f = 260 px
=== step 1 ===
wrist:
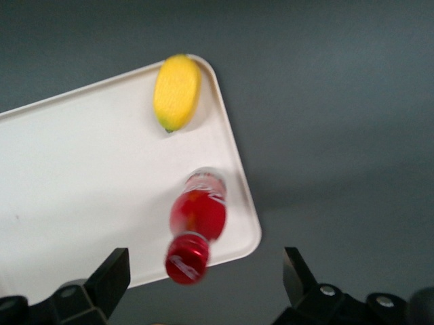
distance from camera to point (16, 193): 337 millimetres
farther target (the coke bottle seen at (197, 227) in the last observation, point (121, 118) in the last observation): point (121, 118) in the last observation
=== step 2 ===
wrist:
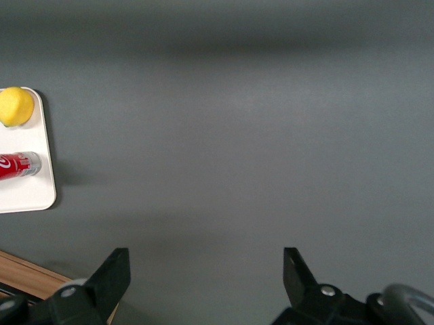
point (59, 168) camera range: 568 millimetres
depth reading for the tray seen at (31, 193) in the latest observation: 570 millimetres
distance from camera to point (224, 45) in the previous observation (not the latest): 314 millimetres
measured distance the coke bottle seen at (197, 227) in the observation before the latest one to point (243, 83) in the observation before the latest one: 194 millimetres
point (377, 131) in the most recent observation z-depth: 562 millimetres
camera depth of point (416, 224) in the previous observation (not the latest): 355 millimetres
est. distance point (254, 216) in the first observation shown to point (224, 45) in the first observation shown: 218 millimetres
